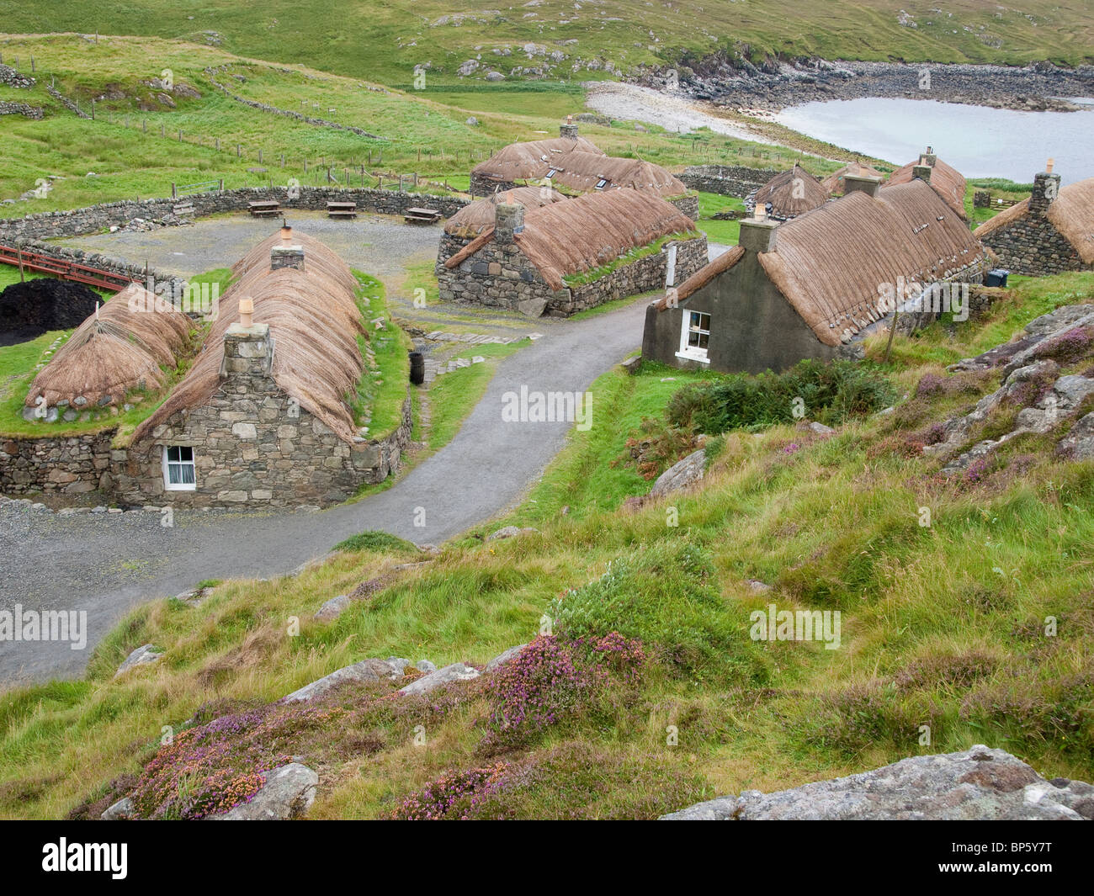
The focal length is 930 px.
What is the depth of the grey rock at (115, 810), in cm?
851.6
